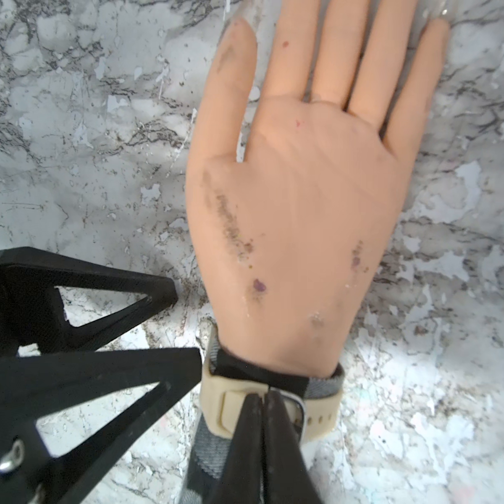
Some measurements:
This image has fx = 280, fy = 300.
Is it a move to the right to line the TCP up with the metal buckle?
A. Yes B. No

A

